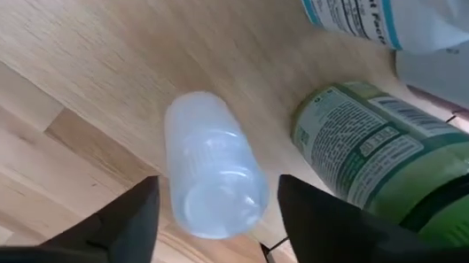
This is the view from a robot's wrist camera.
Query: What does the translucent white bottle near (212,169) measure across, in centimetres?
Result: I'd say 3.3 centimetres.
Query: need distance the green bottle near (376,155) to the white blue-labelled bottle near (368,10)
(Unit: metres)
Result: Approximately 0.048 metres.
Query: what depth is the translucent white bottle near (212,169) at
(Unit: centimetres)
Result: Around 9.3 centimetres.
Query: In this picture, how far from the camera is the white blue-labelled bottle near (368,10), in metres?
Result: I'd say 0.081 metres.
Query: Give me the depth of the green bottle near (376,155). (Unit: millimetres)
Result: Roughly 99 millimetres from the viewpoint.
